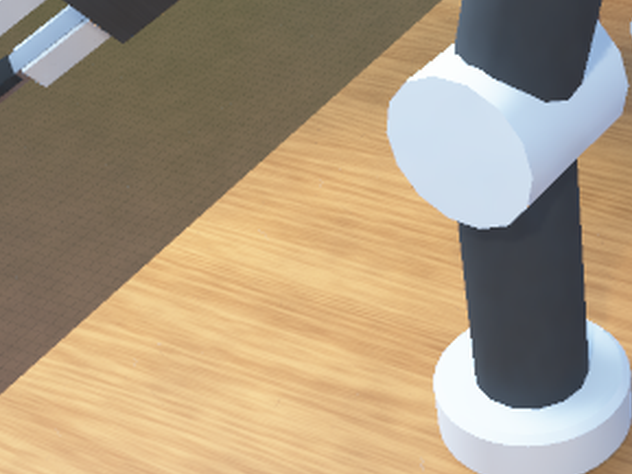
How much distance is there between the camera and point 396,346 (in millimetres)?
853

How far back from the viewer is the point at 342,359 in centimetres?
85.2

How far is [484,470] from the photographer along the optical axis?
75.4 cm

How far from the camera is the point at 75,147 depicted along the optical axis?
2787 mm

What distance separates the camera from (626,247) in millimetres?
893

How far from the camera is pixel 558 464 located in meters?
0.738
